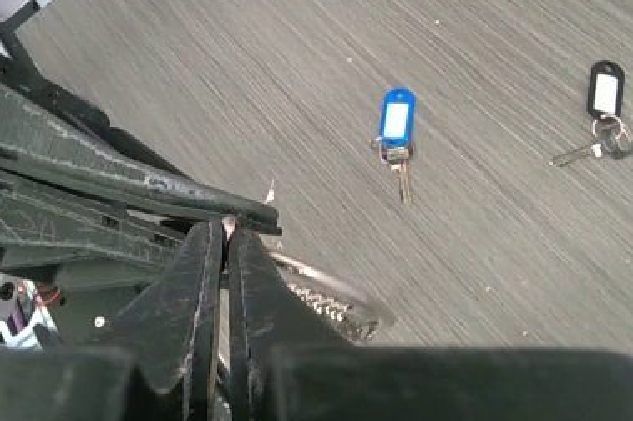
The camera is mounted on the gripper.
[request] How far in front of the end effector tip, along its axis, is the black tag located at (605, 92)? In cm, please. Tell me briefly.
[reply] About 23.8 centimetres.
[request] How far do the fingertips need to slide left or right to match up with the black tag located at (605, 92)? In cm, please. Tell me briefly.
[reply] Maybe 25.1 centimetres right.
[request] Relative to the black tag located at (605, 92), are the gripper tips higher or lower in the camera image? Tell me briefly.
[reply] In the camera image, the gripper tips appear lower than the black tag located at (605, 92).
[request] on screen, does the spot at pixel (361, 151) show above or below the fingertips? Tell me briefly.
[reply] The spot at pixel (361, 151) appears above the fingertips in the camera image.
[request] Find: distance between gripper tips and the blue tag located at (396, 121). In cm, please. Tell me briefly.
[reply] 35.8 centimetres from the fingertips.
